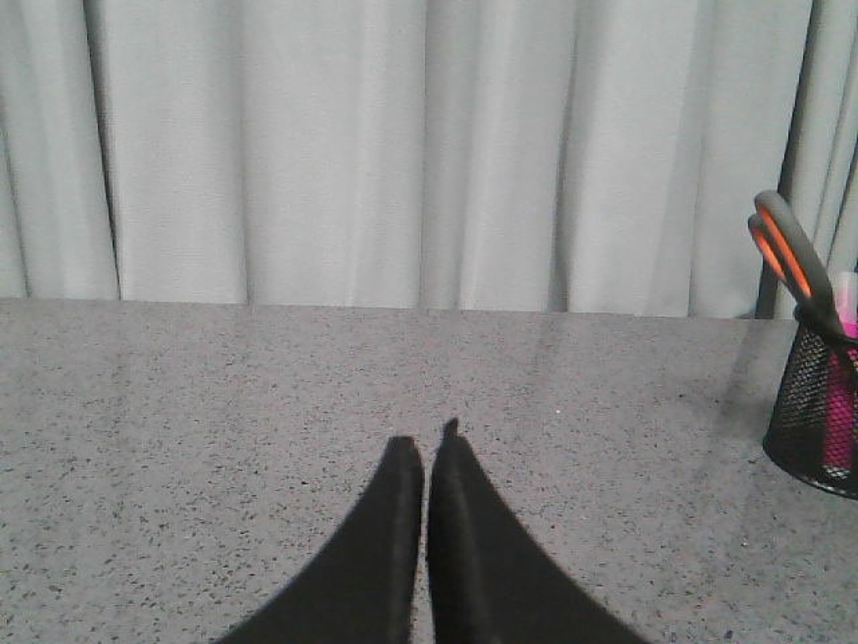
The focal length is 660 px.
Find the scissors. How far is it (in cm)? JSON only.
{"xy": [787, 251], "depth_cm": 38.0}
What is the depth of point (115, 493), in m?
0.333
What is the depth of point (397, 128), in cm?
55.9
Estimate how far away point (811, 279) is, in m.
0.380
